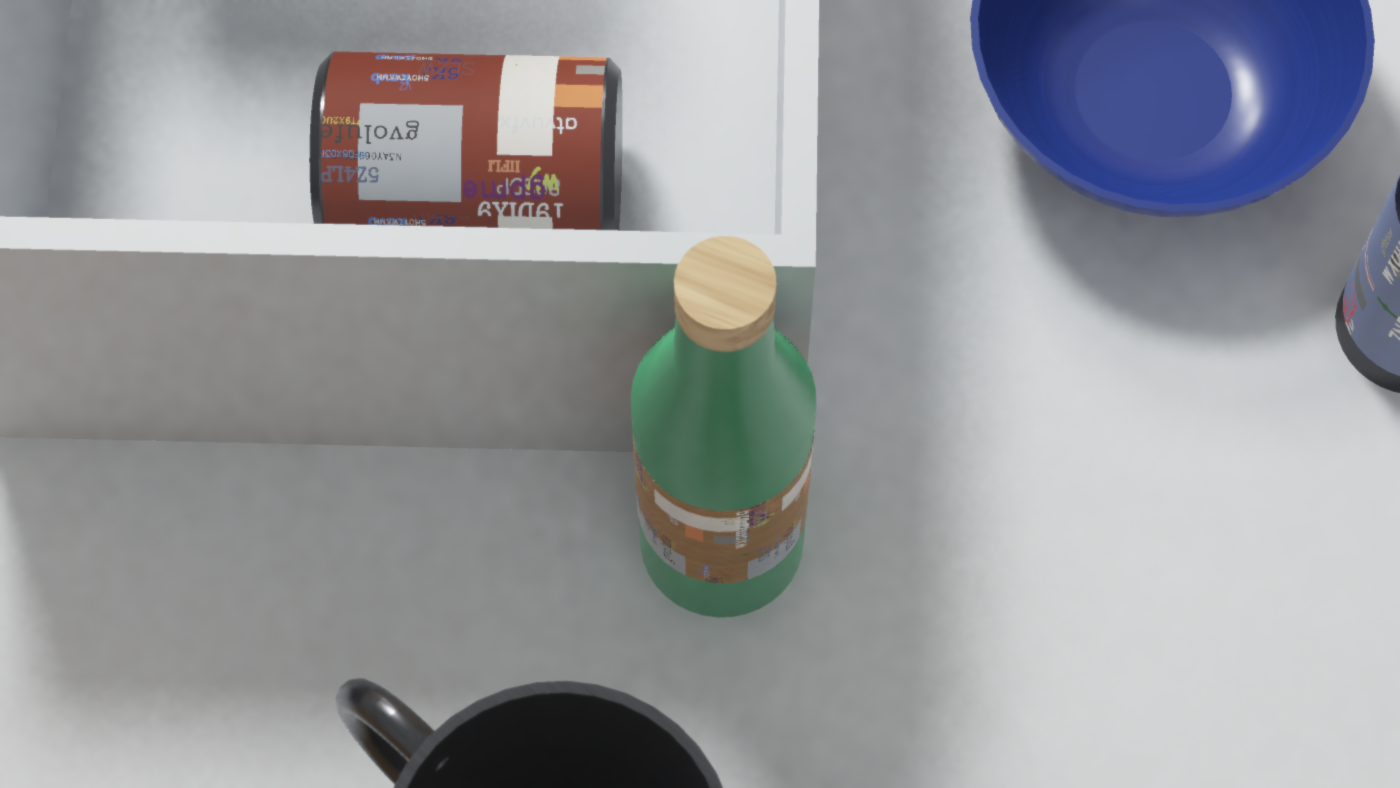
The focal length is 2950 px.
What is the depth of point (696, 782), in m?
0.74
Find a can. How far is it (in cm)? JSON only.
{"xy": [466, 141], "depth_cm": 105.7}
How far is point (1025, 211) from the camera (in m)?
1.13
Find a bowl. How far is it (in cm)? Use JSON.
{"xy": [1175, 93], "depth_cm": 114.3}
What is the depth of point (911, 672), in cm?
106.1
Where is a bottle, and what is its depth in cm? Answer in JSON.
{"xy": [723, 438], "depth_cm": 92.3}
